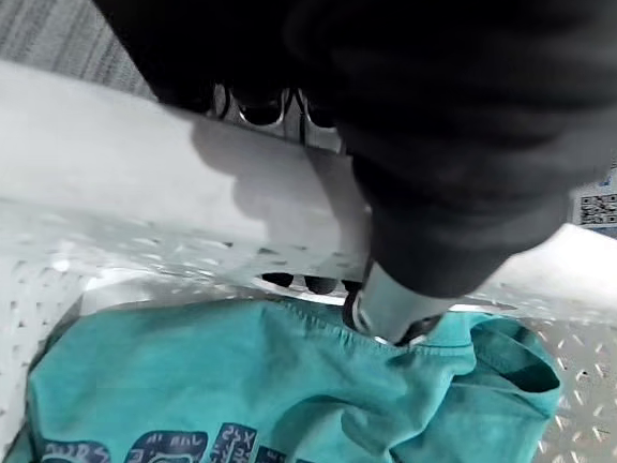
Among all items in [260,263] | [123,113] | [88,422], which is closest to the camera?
[123,113]

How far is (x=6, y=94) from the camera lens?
0.197ft

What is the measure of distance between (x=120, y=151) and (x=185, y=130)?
0.013m

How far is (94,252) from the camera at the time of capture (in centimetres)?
12.2

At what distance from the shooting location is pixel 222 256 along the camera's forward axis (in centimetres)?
9.3

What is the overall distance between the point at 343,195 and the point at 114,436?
0.554 feet

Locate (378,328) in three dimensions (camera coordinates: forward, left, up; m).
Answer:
(0.100, -0.022, -0.030)

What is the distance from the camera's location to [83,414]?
15.4 cm

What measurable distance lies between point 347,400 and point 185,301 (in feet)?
0.347

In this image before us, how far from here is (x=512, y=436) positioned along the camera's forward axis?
168 millimetres

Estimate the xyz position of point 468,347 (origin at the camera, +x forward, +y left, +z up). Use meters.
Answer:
(0.178, -0.089, -0.065)

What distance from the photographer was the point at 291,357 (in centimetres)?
17.6

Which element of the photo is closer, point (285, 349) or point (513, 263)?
point (513, 263)

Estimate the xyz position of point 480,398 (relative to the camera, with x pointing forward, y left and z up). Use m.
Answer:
(0.173, -0.093, -0.091)

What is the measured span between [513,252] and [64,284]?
0.639 feet

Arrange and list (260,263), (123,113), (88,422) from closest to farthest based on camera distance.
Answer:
(123,113), (260,263), (88,422)

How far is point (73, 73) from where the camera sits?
1.904ft

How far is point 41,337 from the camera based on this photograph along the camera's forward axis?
0.159 m

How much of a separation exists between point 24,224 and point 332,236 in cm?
7.9

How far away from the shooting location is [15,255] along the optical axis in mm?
128

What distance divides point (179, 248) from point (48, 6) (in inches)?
28.95

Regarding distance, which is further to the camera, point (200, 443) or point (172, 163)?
point (200, 443)

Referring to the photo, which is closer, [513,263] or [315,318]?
[513,263]
